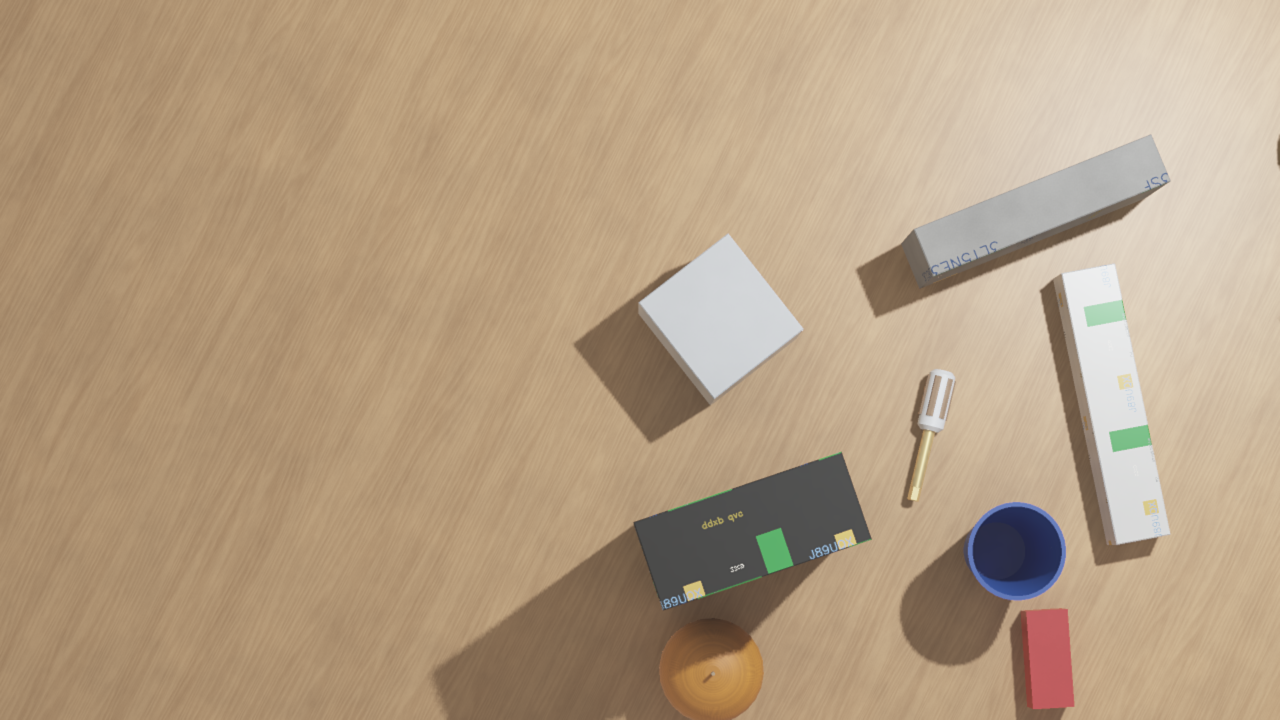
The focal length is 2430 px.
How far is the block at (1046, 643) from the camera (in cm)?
176.1
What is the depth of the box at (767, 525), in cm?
159.1
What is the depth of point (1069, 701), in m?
1.766
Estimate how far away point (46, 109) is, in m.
1.826
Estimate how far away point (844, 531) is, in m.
1.588
